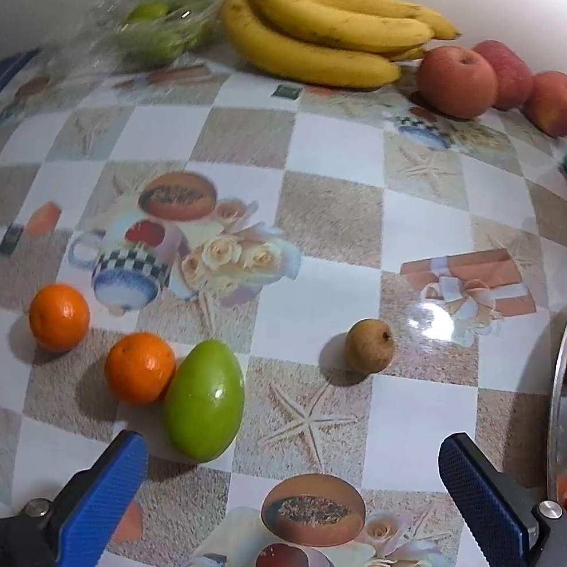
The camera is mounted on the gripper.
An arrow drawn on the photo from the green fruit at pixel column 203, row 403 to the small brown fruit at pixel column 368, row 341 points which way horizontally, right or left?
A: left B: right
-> B
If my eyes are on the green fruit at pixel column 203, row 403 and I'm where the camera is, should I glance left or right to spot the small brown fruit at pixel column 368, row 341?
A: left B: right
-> B
